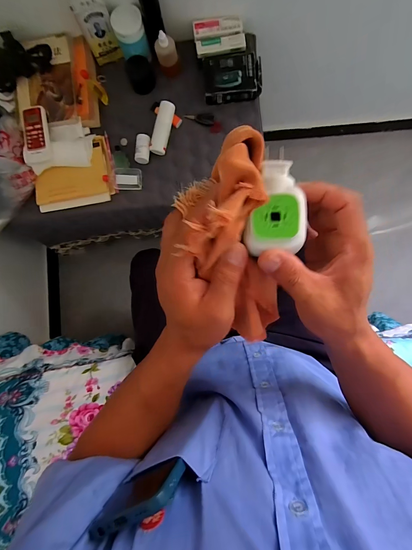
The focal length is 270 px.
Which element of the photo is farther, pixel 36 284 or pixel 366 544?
pixel 36 284

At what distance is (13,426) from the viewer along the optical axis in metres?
0.616

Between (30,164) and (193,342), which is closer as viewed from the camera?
(193,342)

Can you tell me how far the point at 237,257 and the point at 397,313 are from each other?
170.6 centimetres

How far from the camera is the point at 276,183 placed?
0.217m

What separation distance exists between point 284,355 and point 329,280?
23.9 cm

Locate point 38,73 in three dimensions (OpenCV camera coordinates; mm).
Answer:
(-402, -483, 646)

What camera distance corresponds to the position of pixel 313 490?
207mm

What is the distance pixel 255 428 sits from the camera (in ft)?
0.876

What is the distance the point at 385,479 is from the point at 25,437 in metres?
0.732

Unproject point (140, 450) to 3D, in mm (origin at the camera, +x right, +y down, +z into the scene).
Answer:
(-74, 200, 308)

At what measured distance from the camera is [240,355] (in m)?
0.441

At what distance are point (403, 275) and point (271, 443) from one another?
162.6 cm

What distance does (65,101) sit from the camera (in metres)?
0.638

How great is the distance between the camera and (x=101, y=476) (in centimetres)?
26.3

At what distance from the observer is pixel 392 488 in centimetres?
20.3

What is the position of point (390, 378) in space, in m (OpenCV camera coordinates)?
(0.182, 0.102, 0.265)

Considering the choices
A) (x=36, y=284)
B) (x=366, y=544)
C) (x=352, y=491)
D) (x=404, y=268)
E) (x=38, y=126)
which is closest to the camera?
(x=366, y=544)

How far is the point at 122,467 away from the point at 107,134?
0.697 meters

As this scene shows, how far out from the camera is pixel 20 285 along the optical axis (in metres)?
0.999

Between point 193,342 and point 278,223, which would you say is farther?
point 193,342

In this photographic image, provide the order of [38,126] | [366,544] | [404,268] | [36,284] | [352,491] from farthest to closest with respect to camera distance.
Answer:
[404,268] > [36,284] > [38,126] > [352,491] > [366,544]

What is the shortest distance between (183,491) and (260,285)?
7.27 inches
